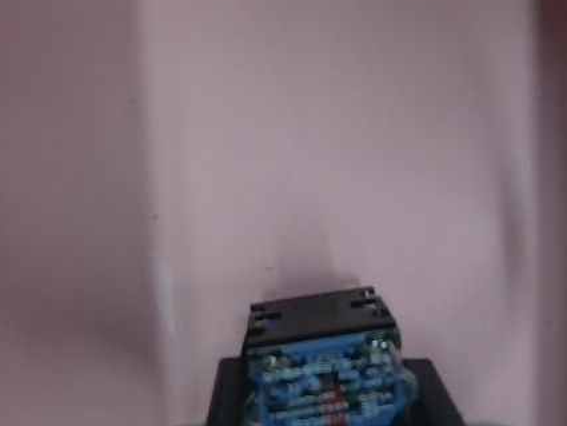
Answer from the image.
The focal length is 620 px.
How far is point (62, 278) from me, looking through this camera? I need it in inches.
about 6.4 in
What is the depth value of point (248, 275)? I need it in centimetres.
about 16.4 cm
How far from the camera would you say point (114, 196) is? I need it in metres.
about 0.159 m
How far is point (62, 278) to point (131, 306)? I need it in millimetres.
about 19 mm
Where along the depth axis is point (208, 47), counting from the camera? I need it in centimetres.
about 15.3 cm
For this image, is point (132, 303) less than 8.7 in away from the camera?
yes
